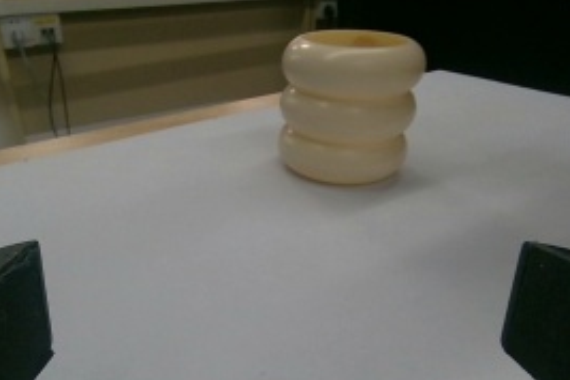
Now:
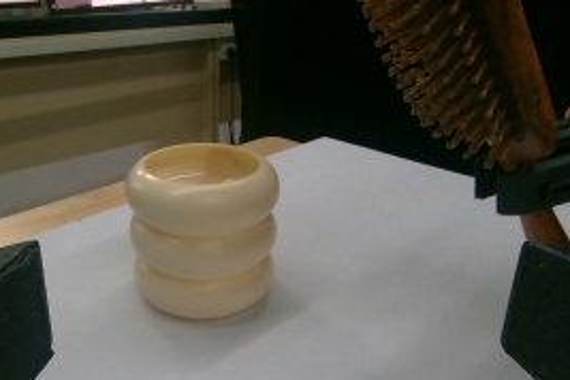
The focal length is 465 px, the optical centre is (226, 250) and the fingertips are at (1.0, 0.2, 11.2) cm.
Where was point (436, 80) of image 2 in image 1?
out of view
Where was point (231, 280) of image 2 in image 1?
[370, 147]
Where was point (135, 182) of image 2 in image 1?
[291, 54]
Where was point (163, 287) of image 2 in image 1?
[306, 150]
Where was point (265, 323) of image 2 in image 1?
[399, 191]
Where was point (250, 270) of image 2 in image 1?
[388, 140]
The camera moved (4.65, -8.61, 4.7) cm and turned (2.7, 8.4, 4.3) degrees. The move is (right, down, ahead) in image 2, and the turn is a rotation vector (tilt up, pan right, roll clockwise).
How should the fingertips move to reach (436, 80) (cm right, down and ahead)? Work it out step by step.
Same point in image 1: out of view, so can't triangulate
Depth ~ 19.4 cm
Right of the camera = (x - centre x) * depth / focal length = (436 - 226) * 19.4 / 465 = 8.8 cm
Down from the camera = (y - centre y) * depth / focal length = (80 - 250) * 19.4 / 465 = -7.1 cm
From the fingertips = (right, down, depth) - fingertips = (8.8, -7.1, 19.4) - (1.0, 0.2, 11.2) = (7.8, -7.3, 8.2) cm
Between the fingers? no
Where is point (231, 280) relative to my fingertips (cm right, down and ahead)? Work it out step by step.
Same point in image 1: (370, 147)
Lens distortion: small
With the camera's turn undone = (370, 147) rotated by (-2.7, -8.4, -4.3) degrees = (290, 165)
Parallax in y = 165 - 280 = -115 px
Pixels from centre = 165 - 250 = -85 px
Depth = (focal length * move down - pixels from centre * move ahead) / parallax = (465 * (-8.61) - (-85) * 4.7) / (-115) = (-4003.65 - (-399.5)) / (-115) = -3604.15 / (-115) = 31.3 cm
Right of the camera = (x - centre x) * depth / focal length = (231 - 226) * 31.3 / 465 = 0.3 cm
Down from the camera = (y - centre y) * depth / focal length = (280 - 250) * 31.3 / 465 = 2.0 cm
From the fingertips = (right, down, depth) - fingertips = (0.3, 2.0, 31.3) - (1.0, 0.2, 11.2) = (-0.7, 1.8, 20.1) cm
Between the fingers? no
